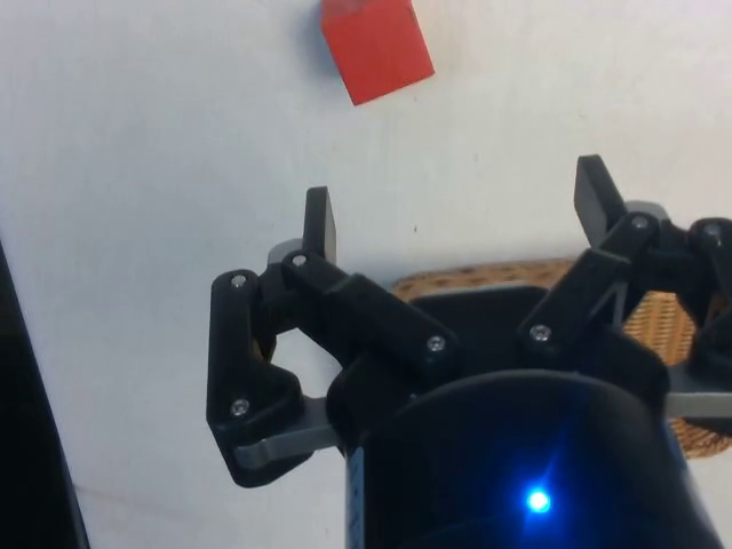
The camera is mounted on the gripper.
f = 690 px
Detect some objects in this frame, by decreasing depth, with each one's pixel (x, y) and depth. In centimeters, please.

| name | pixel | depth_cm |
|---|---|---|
| brown wicker basket | [659, 323] | 54.7 |
| red cube | [379, 48] | 36.8 |

